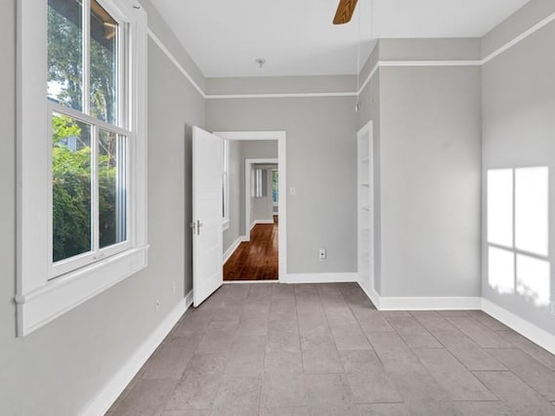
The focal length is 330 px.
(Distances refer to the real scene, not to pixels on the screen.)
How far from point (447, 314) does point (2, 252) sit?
3.64 metres

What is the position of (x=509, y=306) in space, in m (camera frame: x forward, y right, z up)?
(3.11, 2.19, -0.92)

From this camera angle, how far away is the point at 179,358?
2560 millimetres

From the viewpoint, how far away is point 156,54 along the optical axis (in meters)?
2.87

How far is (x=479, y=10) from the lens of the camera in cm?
298

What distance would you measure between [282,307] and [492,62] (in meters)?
3.33

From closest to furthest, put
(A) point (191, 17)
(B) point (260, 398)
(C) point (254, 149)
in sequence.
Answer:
(B) point (260, 398), (A) point (191, 17), (C) point (254, 149)

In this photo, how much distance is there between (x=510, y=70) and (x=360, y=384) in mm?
3035

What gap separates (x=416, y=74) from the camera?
139 inches

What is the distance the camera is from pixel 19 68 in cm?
131

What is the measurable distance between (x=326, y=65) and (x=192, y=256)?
2912mm

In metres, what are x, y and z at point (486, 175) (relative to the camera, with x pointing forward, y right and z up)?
(3.43, 2.16, 0.34)

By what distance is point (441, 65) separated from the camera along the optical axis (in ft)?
11.5

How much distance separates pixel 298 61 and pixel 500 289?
3.34 m

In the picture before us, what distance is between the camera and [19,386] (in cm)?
133

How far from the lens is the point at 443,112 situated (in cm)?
351

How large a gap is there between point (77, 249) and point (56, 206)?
0.30m

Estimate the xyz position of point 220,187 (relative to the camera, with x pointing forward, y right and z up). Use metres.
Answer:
(4.37, -0.75, 0.28)

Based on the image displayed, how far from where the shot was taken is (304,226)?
4.65 metres

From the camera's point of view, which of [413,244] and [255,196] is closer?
[413,244]

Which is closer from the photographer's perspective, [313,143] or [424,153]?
[424,153]

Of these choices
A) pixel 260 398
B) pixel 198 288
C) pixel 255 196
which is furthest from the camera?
pixel 255 196

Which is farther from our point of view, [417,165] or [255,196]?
[255,196]
